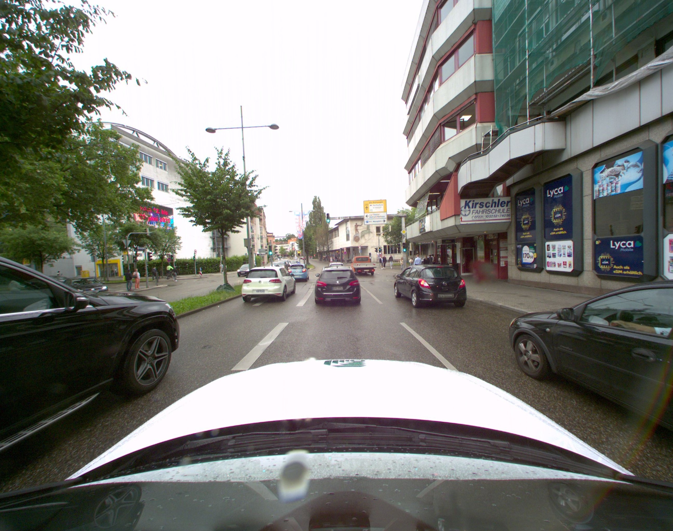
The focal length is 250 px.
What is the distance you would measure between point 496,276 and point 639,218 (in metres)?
9.16

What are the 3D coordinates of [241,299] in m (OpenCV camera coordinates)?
(-4.40, 1.57, 11.15)

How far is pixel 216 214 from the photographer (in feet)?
41.1

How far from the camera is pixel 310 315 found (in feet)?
24.9

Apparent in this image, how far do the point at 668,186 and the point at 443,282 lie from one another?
600 cm

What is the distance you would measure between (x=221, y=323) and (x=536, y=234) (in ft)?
42.2

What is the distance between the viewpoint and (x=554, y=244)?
10090mm

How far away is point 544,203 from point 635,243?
3.81m

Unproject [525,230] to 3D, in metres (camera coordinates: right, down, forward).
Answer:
(8.65, -1.56, 11.82)

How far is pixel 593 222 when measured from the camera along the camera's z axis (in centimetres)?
835

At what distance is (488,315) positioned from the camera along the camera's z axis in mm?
7167

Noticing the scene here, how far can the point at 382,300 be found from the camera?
10.2 metres

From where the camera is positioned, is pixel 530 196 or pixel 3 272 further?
pixel 530 196

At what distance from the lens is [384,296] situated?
1116cm

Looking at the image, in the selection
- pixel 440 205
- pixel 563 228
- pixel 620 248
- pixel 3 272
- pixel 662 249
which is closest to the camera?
pixel 3 272

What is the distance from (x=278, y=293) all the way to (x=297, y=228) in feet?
118

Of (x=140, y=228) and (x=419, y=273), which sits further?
(x=140, y=228)

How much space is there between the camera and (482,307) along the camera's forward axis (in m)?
8.30

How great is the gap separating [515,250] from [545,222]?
99.0 inches

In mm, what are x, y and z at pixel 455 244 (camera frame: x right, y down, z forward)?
(9803, -1681, 21523)

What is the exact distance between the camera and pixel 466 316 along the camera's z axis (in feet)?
23.4

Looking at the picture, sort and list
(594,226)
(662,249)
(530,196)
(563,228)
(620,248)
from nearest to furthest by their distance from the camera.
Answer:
(662,249), (620,248), (594,226), (563,228), (530,196)
